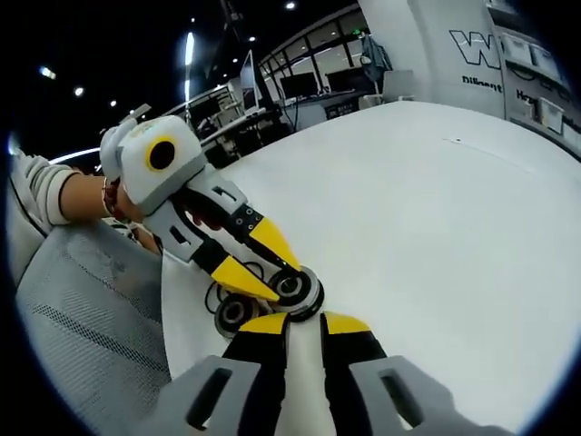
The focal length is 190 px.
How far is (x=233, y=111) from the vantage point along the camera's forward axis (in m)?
3.284

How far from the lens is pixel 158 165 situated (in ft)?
0.332

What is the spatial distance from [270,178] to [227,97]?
457.7cm

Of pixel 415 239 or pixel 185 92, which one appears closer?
pixel 415 239

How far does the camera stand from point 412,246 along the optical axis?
150 mm

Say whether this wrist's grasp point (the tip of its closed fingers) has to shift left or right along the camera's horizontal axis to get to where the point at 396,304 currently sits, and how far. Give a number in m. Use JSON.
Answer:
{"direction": "right", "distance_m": 0.066}

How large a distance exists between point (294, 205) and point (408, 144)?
0.265 meters

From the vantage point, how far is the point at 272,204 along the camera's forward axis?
0.275 m

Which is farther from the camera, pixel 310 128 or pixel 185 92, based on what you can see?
pixel 185 92

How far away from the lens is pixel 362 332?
0.078 m

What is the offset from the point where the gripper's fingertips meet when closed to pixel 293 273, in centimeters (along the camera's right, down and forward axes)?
(-0.8, -2.4, 1.6)

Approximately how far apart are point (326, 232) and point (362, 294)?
81 mm

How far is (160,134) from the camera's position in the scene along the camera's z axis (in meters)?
0.093

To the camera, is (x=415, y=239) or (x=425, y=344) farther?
(x=415, y=239)

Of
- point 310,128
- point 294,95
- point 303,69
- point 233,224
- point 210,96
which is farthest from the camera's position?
point 210,96

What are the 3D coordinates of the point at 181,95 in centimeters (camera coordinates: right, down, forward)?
(-281.6, -306.2, 320.3)

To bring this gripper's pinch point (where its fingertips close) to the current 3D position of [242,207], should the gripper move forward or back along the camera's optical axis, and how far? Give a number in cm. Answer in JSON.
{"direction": "forward", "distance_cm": 2.5}

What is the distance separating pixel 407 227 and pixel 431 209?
44 mm

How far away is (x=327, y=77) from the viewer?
8.791 feet

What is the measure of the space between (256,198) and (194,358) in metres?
0.247

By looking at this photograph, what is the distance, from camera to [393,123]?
45.4cm

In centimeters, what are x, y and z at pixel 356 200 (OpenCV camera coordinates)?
(7.0, -2.9, 22.6)

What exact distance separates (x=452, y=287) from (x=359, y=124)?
0.533 meters

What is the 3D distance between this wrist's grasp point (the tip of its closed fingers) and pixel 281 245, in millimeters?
51

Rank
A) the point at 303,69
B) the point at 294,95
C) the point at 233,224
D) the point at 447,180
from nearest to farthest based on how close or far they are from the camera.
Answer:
1. the point at 233,224
2. the point at 447,180
3. the point at 294,95
4. the point at 303,69

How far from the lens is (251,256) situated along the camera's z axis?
0.204 metres

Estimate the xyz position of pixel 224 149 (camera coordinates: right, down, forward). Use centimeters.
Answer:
(-133.4, -133.9, 310.7)
